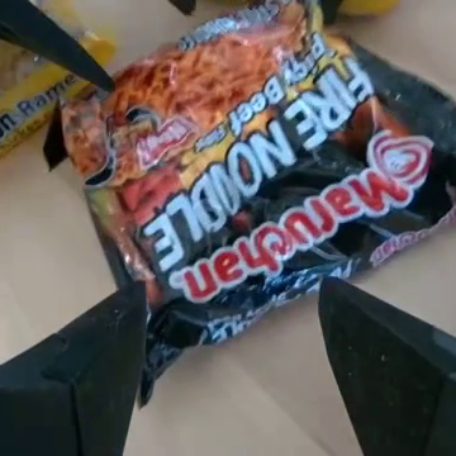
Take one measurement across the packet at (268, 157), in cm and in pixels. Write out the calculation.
True size ≈ 11.6 cm
Endpoints: (105, 252), (409, 76)
Size in pixels = √((409 − 105)² + (252 − 76)²) = 351 px
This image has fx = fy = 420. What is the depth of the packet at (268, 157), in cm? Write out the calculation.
Distance = focal length × true size / size in pixels = 420 × 11.6 / 351 = 13.9 cm
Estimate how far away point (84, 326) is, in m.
0.075
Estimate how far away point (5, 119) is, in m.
0.199
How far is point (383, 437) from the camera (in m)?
0.078
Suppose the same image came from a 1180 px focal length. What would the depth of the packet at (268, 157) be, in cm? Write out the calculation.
Distance = focal length × true size / size in pixels = 1180 × 11.6 / 351 = 39.0 cm
